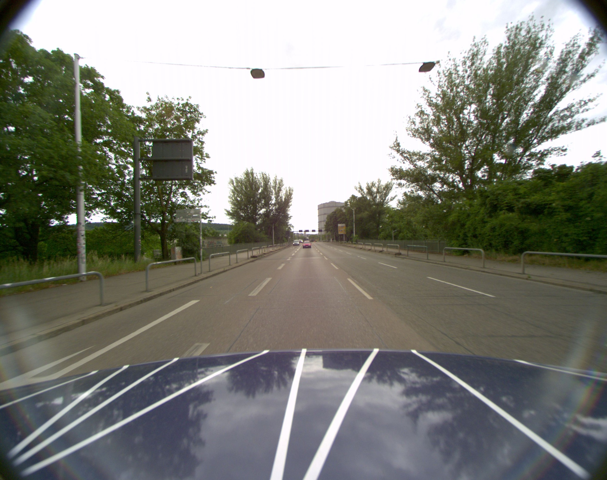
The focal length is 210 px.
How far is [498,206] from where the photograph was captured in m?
11.6

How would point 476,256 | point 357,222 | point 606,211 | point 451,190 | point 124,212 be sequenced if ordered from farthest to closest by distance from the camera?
point 357,222 → point 451,190 → point 124,212 → point 476,256 → point 606,211

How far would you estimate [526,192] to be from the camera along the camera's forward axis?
10753 mm

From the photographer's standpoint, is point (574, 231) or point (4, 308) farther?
point (574, 231)

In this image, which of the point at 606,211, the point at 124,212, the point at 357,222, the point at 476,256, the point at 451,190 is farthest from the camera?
the point at 357,222

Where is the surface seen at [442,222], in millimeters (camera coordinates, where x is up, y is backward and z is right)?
(1737, -18264, 11807)

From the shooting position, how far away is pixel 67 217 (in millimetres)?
9535

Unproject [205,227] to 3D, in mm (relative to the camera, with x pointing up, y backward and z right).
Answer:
(1413, -19806, -9188)

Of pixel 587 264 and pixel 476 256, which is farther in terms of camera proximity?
pixel 476 256

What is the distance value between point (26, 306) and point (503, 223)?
21.6 meters

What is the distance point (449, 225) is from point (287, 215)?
134 ft

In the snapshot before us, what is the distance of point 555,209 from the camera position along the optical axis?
380 inches

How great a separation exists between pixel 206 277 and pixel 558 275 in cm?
1440

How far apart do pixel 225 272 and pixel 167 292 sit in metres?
4.63

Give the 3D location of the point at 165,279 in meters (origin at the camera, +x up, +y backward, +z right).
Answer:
(-1.69, -9.63, -6.29)

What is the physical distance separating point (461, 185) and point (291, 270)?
64.8 ft

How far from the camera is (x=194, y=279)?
9711 millimetres

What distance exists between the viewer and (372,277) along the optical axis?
8.79m

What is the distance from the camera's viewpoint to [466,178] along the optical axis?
18828 millimetres

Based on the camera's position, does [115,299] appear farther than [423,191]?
No

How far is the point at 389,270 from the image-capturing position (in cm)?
1084

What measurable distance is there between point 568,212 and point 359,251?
19642 millimetres

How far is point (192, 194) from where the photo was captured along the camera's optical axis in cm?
2025
